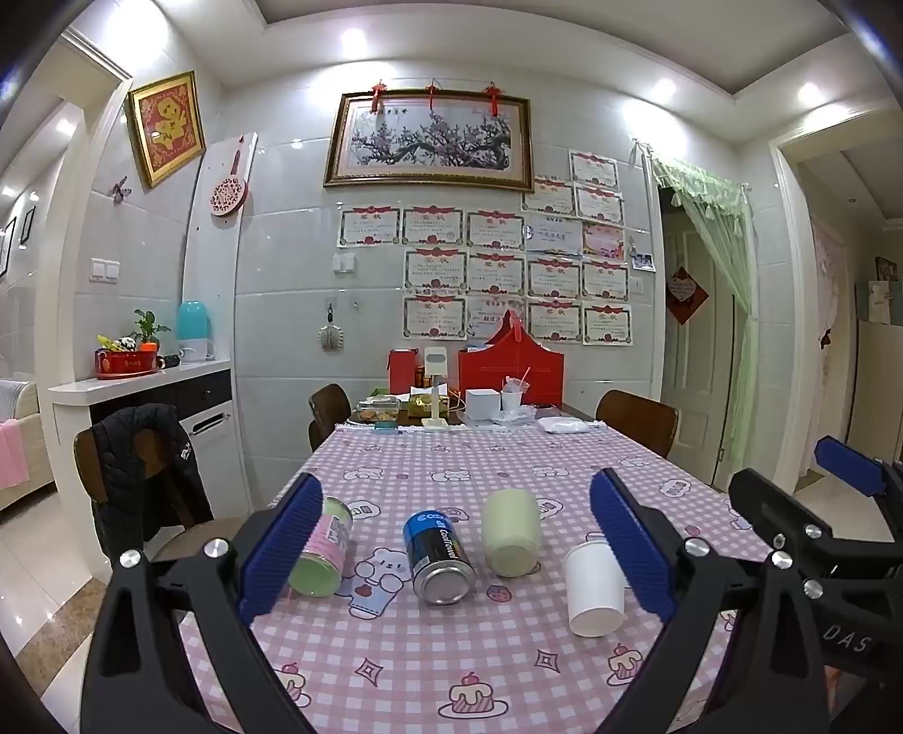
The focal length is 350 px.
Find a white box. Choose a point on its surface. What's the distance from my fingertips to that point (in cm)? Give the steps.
Where the fingertips would meet: pixel (453, 468), depth ≈ 13.1 cm
White box: pixel (481, 403), depth ≈ 112.9 cm
Forward = object depth - fingertip depth = 112.9 - 13.1 = 99.8 cm
Right of the fingertips ≈ 8.7 cm
Down from the fingertips ≈ 5.1 cm
Straight-line distance = √(forward² + right² + down²) = √(99.8² + 8.7² + 5.1²) = 100.3 cm
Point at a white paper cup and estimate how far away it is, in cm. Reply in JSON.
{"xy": [594, 577], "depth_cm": 27.9}
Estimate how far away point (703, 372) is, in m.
2.025
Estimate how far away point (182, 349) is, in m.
1.216
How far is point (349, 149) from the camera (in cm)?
134.4
